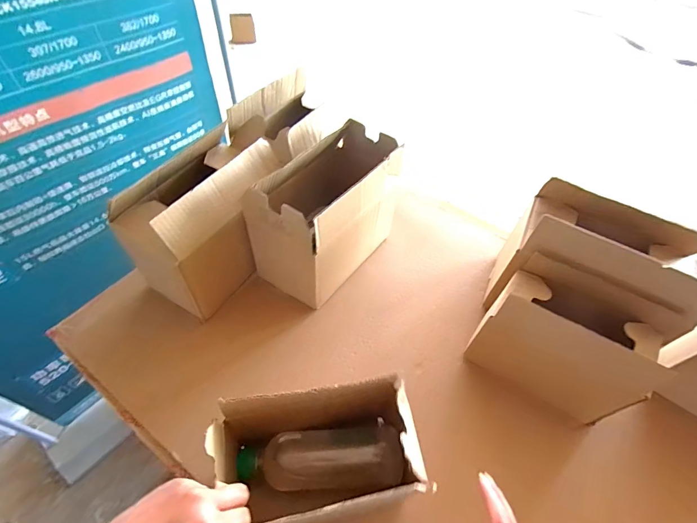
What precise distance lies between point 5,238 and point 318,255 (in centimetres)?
67.5

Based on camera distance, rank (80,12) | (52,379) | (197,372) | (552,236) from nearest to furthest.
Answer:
(552,236) → (197,372) → (80,12) → (52,379)

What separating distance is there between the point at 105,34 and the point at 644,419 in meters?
1.077

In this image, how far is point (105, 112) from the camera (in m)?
0.736

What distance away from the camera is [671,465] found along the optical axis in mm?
490

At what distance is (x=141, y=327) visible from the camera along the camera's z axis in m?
0.589

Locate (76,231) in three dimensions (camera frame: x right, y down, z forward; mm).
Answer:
(-608, -67, 821)

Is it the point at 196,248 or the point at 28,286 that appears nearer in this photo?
the point at 196,248

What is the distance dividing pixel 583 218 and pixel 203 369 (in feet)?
2.047

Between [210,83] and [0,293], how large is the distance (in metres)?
0.646

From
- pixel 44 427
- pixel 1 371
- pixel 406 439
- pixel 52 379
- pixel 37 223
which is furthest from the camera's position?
pixel 44 427

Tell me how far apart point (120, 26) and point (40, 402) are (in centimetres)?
98.9

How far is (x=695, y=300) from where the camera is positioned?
1.461 feet

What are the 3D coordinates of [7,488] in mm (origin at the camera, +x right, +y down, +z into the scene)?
(-1055, 702, 1133)

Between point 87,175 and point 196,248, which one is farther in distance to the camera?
point 87,175

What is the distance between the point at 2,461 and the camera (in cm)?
114.4

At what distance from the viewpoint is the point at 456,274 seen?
0.711 meters

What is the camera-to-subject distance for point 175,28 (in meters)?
0.747

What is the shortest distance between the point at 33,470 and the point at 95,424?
0.239 m

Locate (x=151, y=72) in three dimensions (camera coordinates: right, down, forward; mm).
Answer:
(-408, -391, 759)

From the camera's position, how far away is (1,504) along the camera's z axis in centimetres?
111.6

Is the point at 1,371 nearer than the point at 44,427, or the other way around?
the point at 1,371

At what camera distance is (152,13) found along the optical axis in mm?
704
